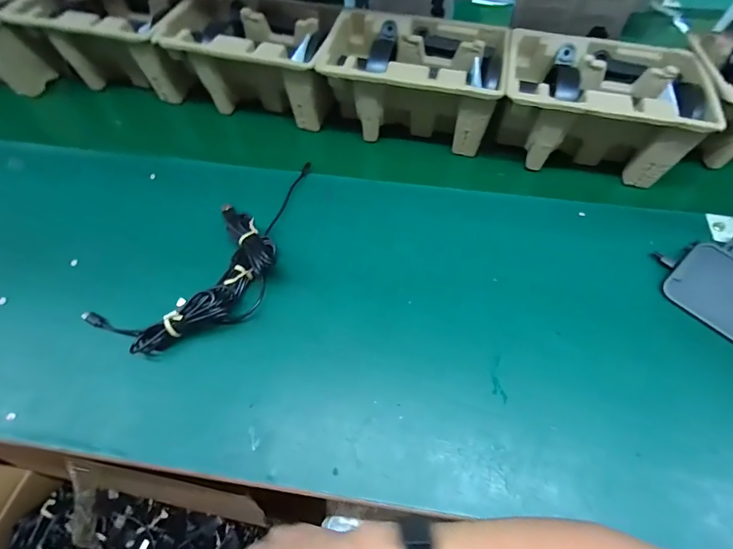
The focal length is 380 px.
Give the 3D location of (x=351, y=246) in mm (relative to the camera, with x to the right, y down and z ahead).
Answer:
(-16, -33, 429)

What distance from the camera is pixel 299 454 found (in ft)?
1.111

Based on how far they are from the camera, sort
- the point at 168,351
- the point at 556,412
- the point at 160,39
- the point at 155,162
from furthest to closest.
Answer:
the point at 155,162 > the point at 160,39 > the point at 168,351 > the point at 556,412

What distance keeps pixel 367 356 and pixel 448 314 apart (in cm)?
9.3

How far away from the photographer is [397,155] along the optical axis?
537 millimetres

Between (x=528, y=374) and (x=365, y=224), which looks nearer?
(x=528, y=374)

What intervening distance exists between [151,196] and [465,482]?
0.621m

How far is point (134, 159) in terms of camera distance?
1.918 feet

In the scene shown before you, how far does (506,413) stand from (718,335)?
0.768 feet

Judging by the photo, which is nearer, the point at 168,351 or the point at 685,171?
the point at 168,351

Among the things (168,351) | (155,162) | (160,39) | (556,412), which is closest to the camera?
(556,412)

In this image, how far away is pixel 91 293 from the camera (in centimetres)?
62.5

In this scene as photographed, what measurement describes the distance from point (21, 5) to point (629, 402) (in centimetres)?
88.7

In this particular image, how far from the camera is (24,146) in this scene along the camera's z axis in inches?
20.38

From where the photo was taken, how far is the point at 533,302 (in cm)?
39.5

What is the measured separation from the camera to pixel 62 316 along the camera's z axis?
602 mm

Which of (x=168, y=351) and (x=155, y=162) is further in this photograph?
(x=155, y=162)

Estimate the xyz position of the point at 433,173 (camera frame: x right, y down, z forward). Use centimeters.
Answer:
(9.7, -14.5, 53.3)

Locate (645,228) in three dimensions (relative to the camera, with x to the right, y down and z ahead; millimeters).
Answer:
(327, -54, 429)

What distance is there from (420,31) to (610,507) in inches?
21.65

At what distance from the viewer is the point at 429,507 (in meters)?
0.305

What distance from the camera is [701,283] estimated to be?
1.250ft

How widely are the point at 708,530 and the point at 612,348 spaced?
0.149 m
